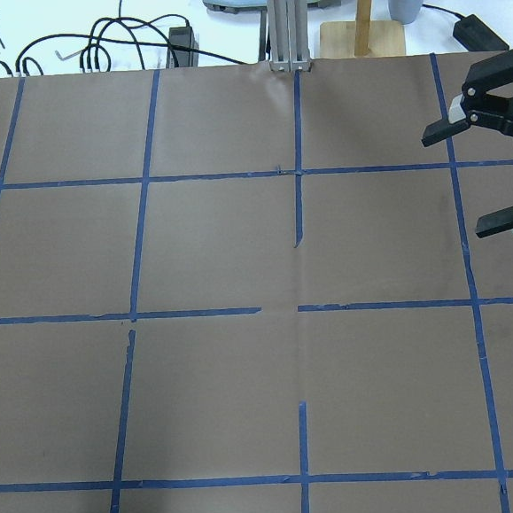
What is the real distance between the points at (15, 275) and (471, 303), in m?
0.676
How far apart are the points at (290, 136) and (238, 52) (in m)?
0.310
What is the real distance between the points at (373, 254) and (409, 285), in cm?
7.1
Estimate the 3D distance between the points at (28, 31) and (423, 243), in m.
0.934
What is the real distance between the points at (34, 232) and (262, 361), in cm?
42.2
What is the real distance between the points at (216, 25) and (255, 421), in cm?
83.8
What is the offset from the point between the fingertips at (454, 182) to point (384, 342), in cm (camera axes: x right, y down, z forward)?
0.2, 14.1, 36.5
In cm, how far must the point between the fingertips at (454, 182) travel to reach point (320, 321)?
40.5
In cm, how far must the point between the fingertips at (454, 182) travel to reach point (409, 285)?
40.6
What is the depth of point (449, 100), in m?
1.027
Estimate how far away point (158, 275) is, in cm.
91.8
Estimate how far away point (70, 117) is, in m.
1.053
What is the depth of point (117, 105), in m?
1.061
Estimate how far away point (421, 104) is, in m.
1.029
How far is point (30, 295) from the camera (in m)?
0.915
